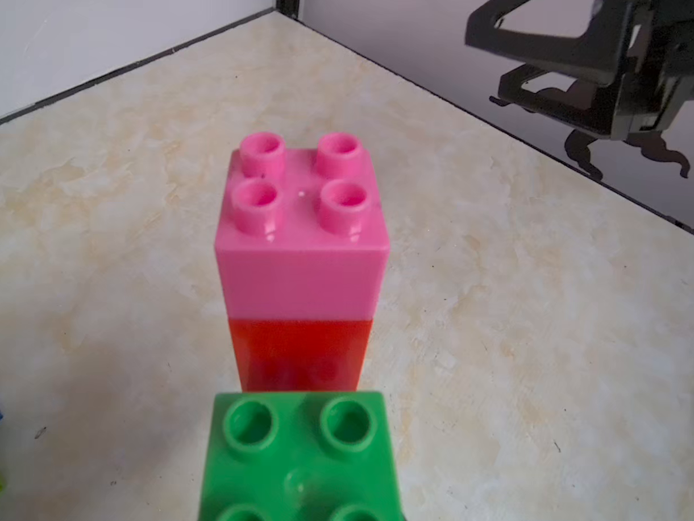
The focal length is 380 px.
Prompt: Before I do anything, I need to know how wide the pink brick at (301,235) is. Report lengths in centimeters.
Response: Roughly 3.1 cm.

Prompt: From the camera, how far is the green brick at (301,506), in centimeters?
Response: Somewhere near 6.0 cm.

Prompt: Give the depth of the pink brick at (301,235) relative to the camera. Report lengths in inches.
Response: It's about 2.7 in away.

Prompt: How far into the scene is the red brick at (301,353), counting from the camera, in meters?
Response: 0.088 m, roughly.

